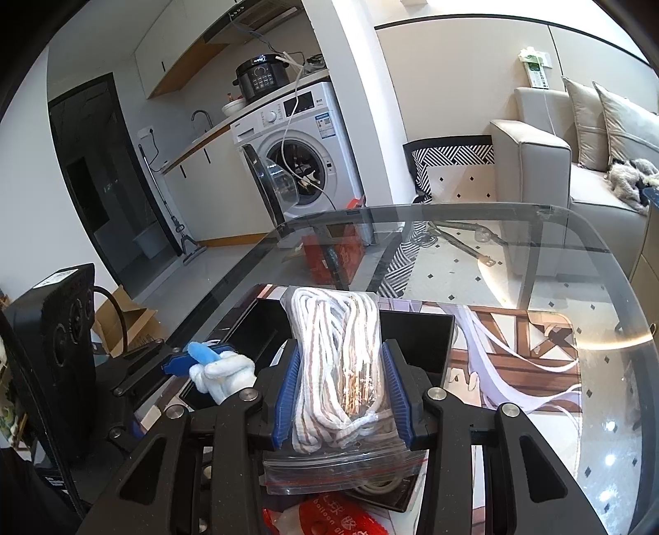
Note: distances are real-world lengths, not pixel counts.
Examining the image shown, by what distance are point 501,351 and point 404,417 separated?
0.167 metres

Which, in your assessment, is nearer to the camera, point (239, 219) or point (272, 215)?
point (272, 215)

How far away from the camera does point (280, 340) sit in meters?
0.252

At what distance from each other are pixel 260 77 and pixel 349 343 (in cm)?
140.1

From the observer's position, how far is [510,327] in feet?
0.667

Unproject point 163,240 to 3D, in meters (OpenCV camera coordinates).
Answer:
(-2.005, -0.500, 2.298)

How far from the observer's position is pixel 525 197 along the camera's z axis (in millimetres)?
606

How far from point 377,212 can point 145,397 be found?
1.620ft

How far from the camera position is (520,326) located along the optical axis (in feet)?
0.652

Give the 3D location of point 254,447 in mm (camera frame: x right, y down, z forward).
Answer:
(-28, 51, 65)

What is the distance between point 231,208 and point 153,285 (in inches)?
41.26

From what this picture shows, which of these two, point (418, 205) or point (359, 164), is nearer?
point (418, 205)

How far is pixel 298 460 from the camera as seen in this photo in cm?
10.2

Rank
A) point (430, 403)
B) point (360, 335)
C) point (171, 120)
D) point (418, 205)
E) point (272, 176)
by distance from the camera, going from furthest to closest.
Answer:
point (171, 120) > point (272, 176) > point (418, 205) > point (360, 335) > point (430, 403)

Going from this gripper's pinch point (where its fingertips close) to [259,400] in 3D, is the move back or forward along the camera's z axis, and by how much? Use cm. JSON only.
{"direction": "back", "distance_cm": 5.3}

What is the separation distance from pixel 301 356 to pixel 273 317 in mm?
130

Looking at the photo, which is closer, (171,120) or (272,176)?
(272,176)

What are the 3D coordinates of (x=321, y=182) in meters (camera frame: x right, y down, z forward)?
(-0.098, -0.482, 1.115)

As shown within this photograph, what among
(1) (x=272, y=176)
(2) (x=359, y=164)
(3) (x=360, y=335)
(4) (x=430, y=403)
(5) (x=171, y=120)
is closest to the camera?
(4) (x=430, y=403)

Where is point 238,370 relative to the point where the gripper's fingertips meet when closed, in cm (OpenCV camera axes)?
(-6.6, 1.7, 1.4)

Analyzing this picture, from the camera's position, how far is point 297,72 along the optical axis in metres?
0.977

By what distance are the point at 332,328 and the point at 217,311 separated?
0.325 m

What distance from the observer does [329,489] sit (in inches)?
3.97

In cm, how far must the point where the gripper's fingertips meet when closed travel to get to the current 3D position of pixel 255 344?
12.9

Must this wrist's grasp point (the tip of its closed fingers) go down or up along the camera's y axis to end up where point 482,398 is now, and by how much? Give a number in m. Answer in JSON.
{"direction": "down", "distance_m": 0.053}

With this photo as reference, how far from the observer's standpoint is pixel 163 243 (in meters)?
2.312

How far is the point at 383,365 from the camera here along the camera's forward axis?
114 millimetres
